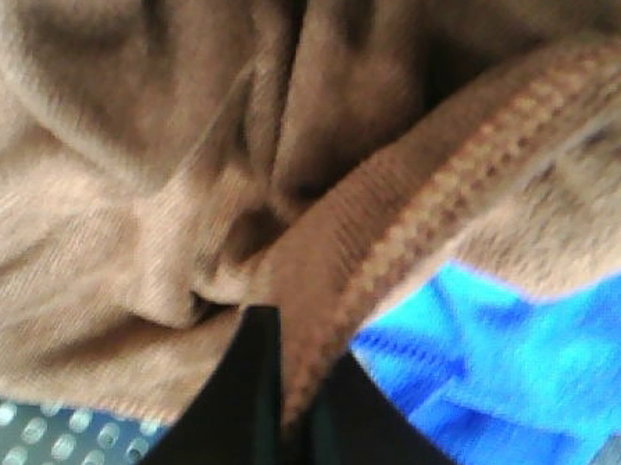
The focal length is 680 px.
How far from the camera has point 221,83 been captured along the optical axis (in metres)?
0.132

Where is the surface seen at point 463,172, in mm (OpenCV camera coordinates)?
(22, -9, 99)

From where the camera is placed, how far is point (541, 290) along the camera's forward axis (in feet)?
0.451

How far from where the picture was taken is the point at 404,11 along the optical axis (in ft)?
0.409

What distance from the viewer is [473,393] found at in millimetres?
199

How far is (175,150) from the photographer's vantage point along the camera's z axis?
0.427 feet

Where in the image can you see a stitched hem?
(453, 179)

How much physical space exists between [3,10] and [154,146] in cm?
3.5

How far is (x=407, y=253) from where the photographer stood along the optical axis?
0.321 feet

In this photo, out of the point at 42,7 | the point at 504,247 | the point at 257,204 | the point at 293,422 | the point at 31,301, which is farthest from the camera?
the point at 31,301

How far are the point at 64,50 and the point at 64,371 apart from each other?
4.36 inches

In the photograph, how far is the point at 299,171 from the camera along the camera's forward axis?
0.473ft

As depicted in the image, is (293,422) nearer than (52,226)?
Yes

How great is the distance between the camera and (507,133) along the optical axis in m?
0.100

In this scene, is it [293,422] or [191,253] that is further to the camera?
[191,253]

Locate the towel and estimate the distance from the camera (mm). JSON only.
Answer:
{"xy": [161, 107], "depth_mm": 129}

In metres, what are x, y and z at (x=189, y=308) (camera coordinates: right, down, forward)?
(-0.032, 0.020, 0.183)

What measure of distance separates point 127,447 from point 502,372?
0.396 feet

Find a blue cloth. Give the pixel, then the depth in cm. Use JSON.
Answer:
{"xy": [536, 360], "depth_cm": 17.6}

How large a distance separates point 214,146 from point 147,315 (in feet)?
0.206
